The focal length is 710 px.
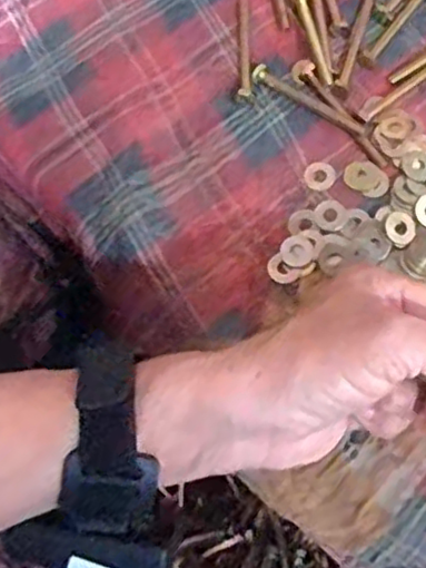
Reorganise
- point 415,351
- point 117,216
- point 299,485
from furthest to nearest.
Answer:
point 117,216 > point 299,485 > point 415,351

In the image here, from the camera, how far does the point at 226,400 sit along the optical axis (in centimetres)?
29.3

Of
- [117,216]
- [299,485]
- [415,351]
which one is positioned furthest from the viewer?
[117,216]

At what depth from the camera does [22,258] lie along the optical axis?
41.0 cm

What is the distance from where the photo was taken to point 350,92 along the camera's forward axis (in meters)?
0.440

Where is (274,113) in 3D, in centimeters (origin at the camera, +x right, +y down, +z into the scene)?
(3.9, -11.0, 45.0)

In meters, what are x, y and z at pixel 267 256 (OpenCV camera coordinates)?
(0.032, -0.017, 0.426)

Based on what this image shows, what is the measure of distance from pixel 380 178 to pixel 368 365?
17.7cm

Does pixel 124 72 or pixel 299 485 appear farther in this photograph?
pixel 124 72

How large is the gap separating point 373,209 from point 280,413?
0.172 m

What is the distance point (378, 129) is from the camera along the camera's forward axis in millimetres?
432

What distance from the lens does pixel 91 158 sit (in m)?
0.447

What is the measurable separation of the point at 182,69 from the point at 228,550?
433mm

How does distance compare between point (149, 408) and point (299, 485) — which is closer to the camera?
point (149, 408)

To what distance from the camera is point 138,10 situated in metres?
0.487

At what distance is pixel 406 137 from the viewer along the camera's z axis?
1.408ft

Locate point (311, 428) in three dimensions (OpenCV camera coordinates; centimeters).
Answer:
(4.1, 5.7, 29.9)

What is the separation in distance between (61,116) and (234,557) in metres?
0.424

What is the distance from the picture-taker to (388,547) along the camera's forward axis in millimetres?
374

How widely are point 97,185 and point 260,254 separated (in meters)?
0.108

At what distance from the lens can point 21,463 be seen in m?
0.299

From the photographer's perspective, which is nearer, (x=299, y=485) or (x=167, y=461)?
(x=167, y=461)

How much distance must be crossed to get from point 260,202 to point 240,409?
173 mm
